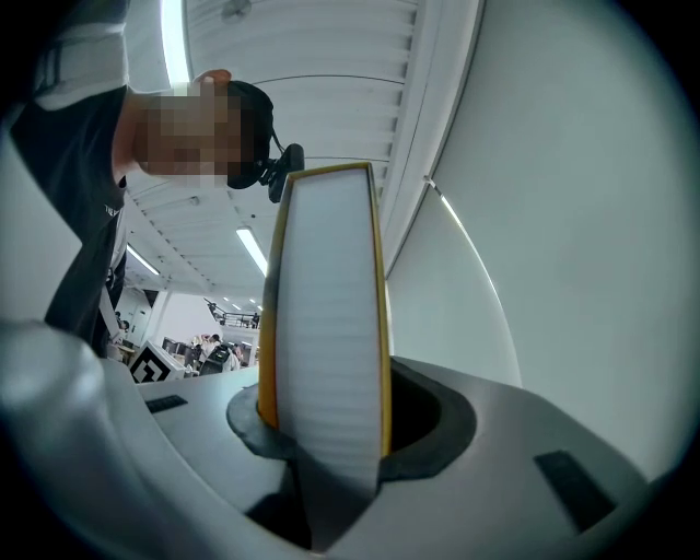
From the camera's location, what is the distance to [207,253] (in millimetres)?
2408

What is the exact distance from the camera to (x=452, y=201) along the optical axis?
989mm

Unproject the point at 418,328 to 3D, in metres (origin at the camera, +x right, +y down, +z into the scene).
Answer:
(0.643, 0.496, 1.494)

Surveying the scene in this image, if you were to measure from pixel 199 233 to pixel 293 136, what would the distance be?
211.4 cm

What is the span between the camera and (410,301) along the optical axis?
1690 mm

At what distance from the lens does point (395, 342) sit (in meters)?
2.098

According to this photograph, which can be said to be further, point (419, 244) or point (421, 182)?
point (419, 244)

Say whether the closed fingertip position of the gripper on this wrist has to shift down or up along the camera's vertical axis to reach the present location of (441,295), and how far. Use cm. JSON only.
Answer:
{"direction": "down", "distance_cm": 8.8}

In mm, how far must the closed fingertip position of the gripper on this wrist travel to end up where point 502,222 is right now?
949

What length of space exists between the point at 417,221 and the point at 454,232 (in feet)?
1.925

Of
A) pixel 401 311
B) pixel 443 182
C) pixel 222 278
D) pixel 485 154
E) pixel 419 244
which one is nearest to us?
pixel 485 154

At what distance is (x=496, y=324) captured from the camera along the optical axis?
26.08 inches

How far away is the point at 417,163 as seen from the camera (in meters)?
1.165

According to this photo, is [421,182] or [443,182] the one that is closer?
[443,182]

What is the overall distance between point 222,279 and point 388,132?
4.090 metres

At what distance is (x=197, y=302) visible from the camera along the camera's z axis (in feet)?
12.592

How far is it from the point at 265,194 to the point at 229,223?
0.792 metres

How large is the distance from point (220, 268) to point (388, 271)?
3.251 meters

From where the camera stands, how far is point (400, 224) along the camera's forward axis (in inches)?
67.58

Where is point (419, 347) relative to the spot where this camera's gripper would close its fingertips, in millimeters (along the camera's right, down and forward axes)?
(653, 614, 1337)

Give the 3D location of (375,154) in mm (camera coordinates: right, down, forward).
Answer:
(225, -1140, 1330)

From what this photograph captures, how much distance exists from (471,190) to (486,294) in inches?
23.90

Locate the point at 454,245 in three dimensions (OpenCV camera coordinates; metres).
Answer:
(0.694, -0.214, 1.005)

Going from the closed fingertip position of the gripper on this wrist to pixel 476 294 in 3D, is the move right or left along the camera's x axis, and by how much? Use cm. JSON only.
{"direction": "right", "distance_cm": 71.8}

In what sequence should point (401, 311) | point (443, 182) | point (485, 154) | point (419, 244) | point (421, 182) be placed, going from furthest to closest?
point (401, 311) → point (419, 244) → point (421, 182) → point (443, 182) → point (485, 154)

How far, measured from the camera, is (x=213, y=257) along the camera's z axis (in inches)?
99.97

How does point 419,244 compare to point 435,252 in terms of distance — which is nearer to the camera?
point 435,252
